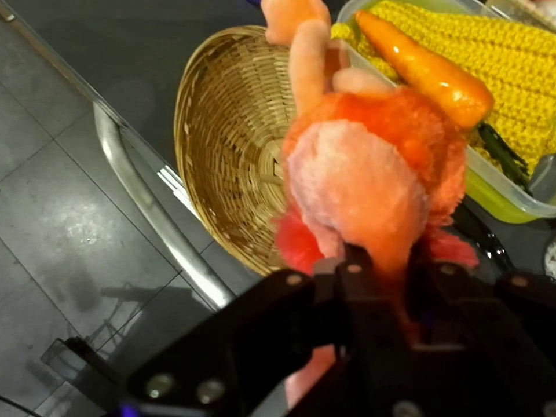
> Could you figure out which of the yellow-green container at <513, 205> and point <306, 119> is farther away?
the yellow-green container at <513, 205>
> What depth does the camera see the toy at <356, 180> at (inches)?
~5.4 inches
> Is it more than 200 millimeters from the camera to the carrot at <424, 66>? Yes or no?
yes
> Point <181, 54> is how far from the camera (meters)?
~0.432 meters
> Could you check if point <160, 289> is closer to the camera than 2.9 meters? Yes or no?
yes
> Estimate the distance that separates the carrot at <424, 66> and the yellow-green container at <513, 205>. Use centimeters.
~12.5 centimeters
